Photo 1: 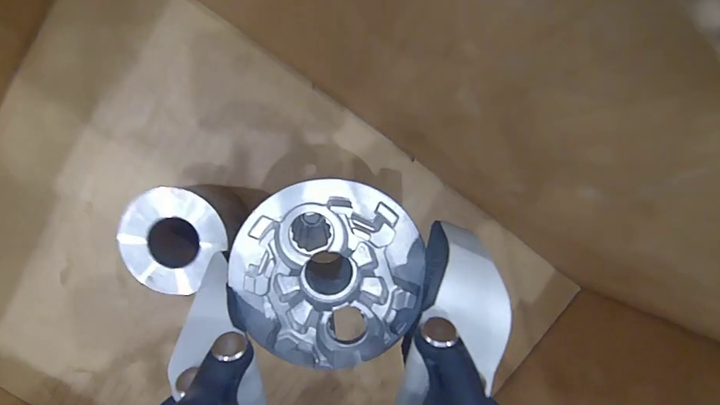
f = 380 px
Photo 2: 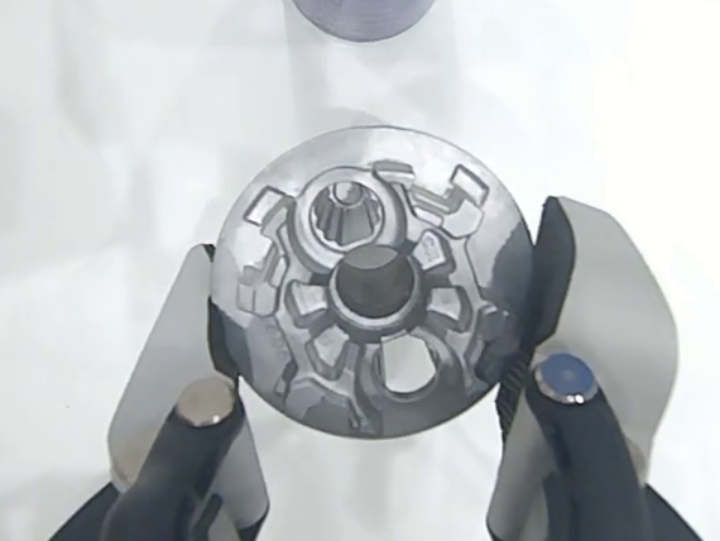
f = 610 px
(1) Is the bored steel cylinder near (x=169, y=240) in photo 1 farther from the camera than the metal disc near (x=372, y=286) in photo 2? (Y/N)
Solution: Y
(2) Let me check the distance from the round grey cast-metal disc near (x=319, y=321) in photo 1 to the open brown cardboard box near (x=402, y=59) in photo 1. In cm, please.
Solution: 7.1 centimetres
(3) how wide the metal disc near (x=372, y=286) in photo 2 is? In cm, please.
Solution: 5.5 centimetres
